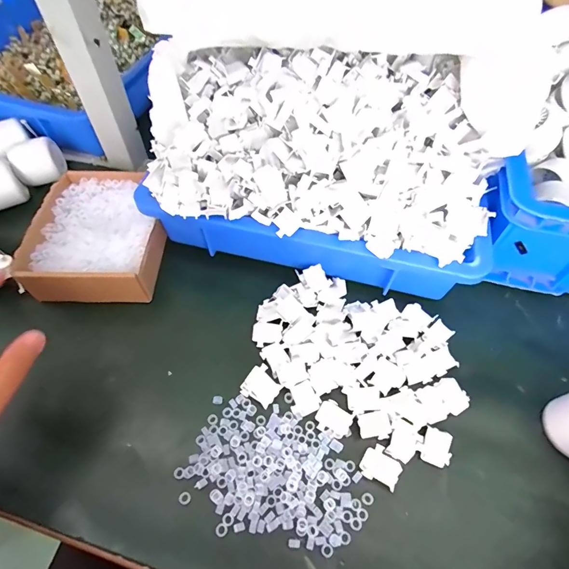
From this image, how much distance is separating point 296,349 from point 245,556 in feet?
0.578

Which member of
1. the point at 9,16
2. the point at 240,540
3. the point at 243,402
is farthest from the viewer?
the point at 9,16

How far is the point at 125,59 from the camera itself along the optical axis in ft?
2.242

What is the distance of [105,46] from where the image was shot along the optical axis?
1.372 ft

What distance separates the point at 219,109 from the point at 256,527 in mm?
393

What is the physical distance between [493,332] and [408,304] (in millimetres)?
99

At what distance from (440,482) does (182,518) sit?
22.2cm

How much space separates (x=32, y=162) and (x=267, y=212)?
356mm

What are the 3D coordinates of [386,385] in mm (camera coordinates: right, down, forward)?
(100, 99, 352)

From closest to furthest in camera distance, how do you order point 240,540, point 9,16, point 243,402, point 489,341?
point 240,540 < point 243,402 < point 489,341 < point 9,16

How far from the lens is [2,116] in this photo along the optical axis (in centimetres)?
52.2

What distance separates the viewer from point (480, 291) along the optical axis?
0.425 metres

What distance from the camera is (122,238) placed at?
0.413m

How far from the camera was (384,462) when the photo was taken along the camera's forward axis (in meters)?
0.318

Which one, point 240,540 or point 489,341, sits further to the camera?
point 489,341

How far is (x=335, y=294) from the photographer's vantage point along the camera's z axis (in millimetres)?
412

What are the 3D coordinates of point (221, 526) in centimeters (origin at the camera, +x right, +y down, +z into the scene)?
(-5.1, 19.7, 29.1)

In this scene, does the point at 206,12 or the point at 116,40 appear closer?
the point at 206,12

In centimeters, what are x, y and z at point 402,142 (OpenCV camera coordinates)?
(11.4, -13.7, 34.7)

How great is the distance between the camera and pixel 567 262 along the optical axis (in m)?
0.386

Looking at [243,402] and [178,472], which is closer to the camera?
[178,472]

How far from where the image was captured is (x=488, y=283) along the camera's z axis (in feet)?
1.404

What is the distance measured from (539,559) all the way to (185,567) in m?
0.282
